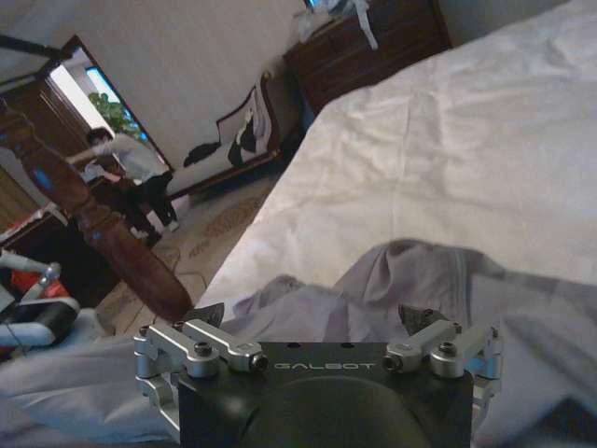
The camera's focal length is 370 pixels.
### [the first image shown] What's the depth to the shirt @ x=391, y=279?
Depth: 370 mm.

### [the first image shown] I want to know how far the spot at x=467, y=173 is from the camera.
Around 620 mm.

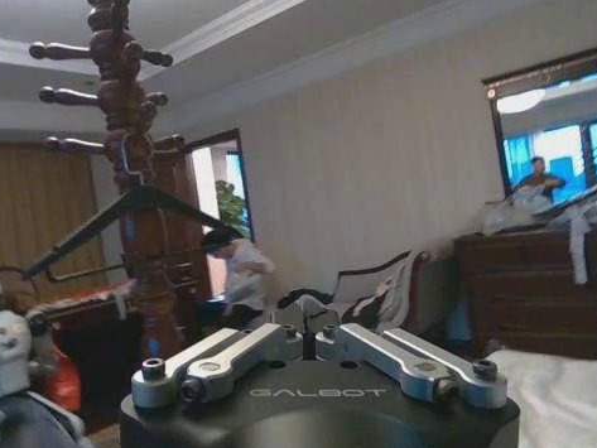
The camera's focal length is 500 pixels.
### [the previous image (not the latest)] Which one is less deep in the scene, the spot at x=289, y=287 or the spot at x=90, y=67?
Pretty sure it's the spot at x=289, y=287.

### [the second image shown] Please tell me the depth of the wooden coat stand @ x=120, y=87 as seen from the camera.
Close to 881 mm.

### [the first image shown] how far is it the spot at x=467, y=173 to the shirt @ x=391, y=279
The distance is about 349 mm.

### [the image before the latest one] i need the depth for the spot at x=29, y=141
The spot at x=29, y=141 sits about 707 mm away.

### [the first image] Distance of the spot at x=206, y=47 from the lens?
Around 3561 mm.

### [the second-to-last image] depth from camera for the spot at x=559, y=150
The spot at x=559, y=150 sits about 546 mm away.

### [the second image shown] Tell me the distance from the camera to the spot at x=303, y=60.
4247 mm from the camera.

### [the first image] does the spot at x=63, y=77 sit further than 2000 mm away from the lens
Yes.

